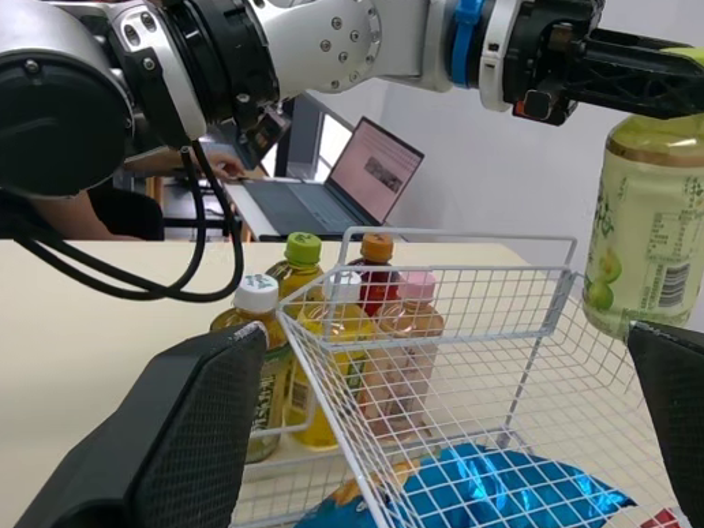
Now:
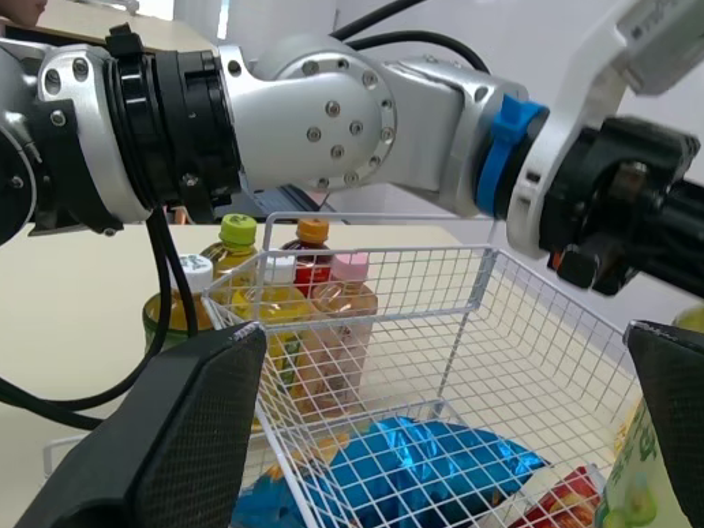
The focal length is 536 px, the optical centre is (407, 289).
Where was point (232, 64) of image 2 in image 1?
moved
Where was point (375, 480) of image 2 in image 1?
[455, 511]
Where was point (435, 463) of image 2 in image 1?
[517, 495]
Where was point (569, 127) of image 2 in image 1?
moved
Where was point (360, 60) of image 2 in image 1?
moved
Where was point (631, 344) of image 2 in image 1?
on the gripper
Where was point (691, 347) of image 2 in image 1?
on the gripper
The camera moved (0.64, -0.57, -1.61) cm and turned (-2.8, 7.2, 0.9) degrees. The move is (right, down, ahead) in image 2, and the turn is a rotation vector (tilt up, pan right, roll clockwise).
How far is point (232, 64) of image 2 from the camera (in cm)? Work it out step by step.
Match in image 1: it moved, so can't triangulate
Estimated depth ≈ 20.1 cm
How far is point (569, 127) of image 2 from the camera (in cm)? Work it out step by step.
Match in image 1: it moved, so can't triangulate
Estimated depth ≈ 18.5 cm
